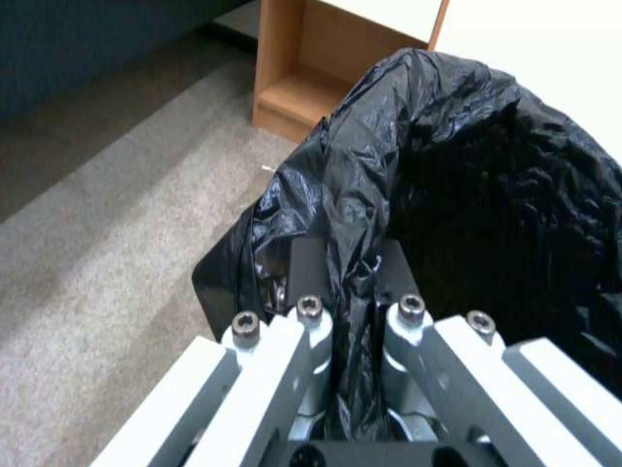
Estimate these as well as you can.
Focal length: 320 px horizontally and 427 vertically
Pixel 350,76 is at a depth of 1017 mm.
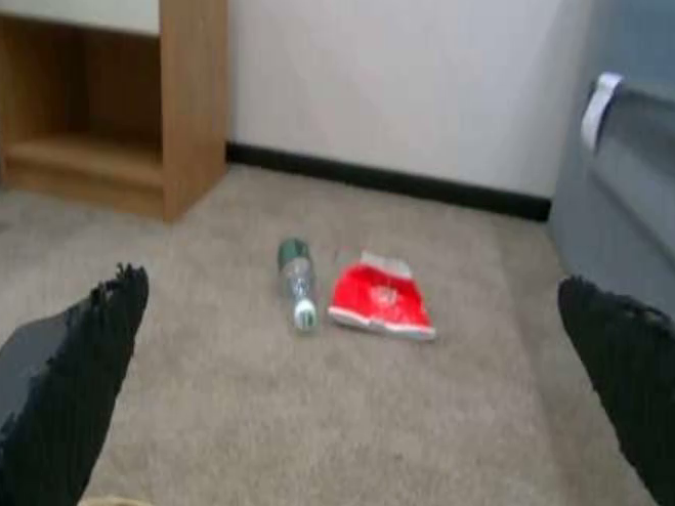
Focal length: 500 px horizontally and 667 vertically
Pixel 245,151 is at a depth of 1334 mm.
